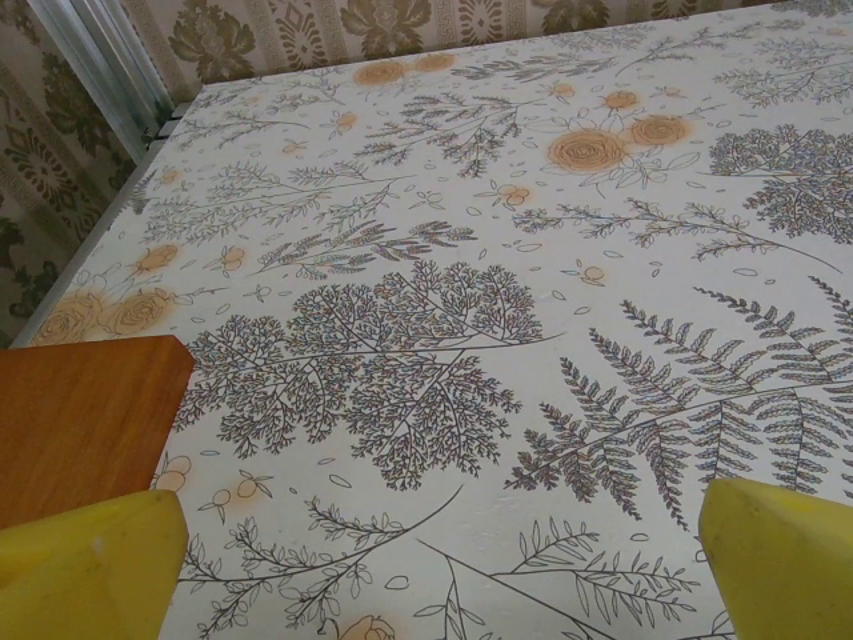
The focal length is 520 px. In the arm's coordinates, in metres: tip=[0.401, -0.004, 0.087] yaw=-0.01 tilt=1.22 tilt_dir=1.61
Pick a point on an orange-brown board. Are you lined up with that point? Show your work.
Orange-brown board: pixel (87, 410)
Where the gripper would land if lowered vertically: (475, 616)
Offset right in the image ≈ -0.143 m
Offset up in the image ≈ 0.072 m
Image right, in the arm's axes = (cos(yaw), sin(yaw)) = (cos(-0.01), sin(-0.01)) = (1.000, -0.010)
Image up, in the arm's axes = (-sin(yaw), cos(yaw)) = (0.010, 1.000)
Move = offset right · image right + offset up · image up = -0.143 · (1.000, -0.010) + 0.072 · (0.010, 1.000) = (-0.142, 0.073) m
Goal = tip + move = (0.401, -0.004) + (-0.142, 0.073) = (0.259, 0.069) m
Distance to move = √((-0.142)² + 0.073²) = 0.160 m
Lined up (within 0.02 m)? 0.160 ≥ 0.02, so no
